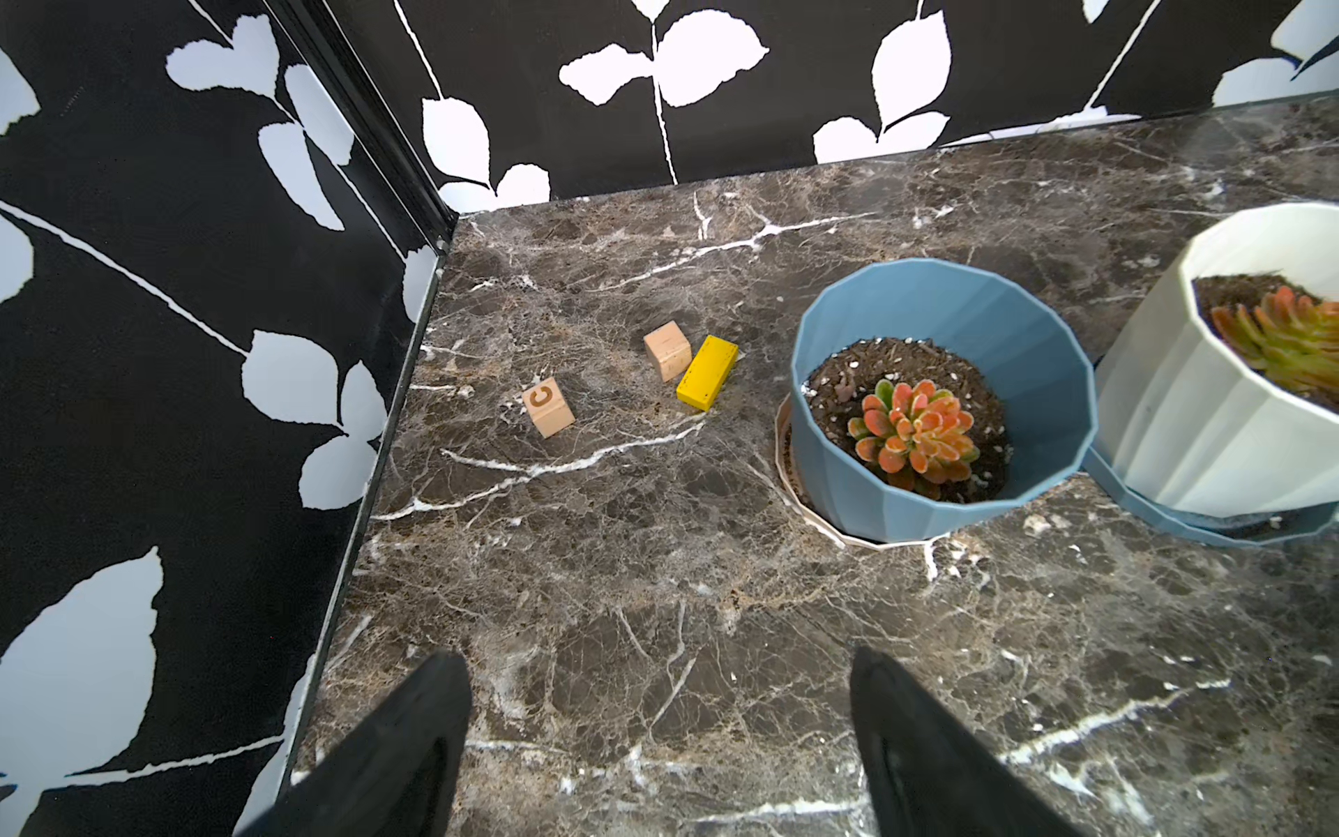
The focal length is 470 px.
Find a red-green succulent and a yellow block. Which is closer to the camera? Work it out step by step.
Red-green succulent: pixel (909, 434), depth ~ 24.9 cm
Yellow block: pixel (704, 379), depth ~ 38.2 cm
Depths: 24.9 < 38.2
Answer: red-green succulent
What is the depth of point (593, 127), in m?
0.50
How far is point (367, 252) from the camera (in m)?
0.48
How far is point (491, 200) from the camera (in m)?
0.57
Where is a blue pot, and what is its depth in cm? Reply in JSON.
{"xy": [950, 303], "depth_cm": 27.5}
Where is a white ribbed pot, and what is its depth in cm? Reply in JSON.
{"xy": [1211, 440], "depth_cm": 23.7}
